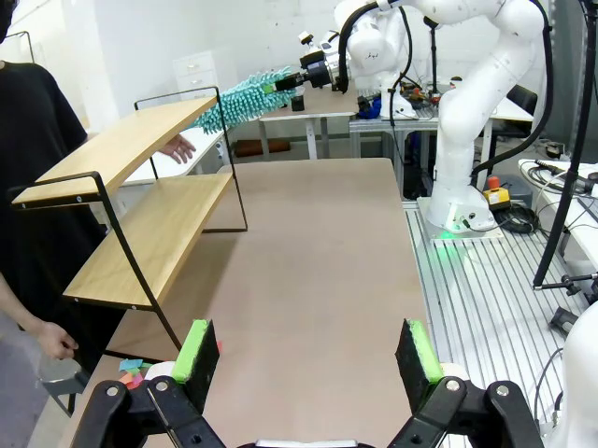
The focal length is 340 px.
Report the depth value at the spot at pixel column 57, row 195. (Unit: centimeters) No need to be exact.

Close to 34 cm.

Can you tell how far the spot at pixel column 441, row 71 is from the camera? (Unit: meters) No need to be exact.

Its depth is about 2.97 m.

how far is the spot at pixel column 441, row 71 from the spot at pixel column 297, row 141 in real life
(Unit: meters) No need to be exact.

Somewhere around 1.67 m.

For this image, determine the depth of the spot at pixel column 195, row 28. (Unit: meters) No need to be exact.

It's about 2.61 m away.

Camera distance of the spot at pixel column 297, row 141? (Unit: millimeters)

The depth is 3461 mm.

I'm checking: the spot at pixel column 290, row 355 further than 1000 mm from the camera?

No

